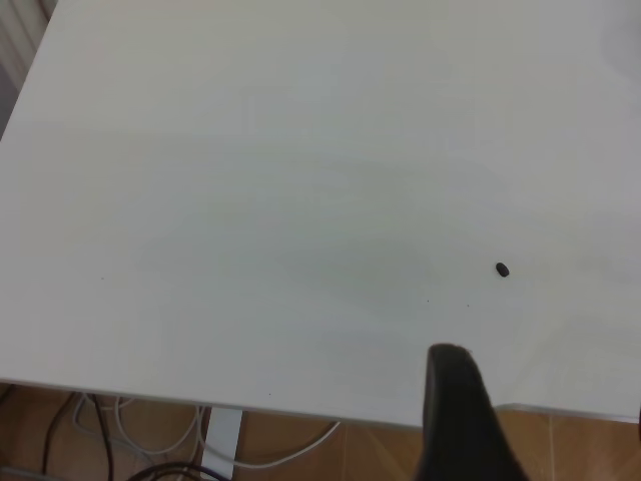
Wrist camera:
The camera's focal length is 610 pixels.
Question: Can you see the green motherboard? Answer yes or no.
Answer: no

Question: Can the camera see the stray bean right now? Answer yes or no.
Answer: yes

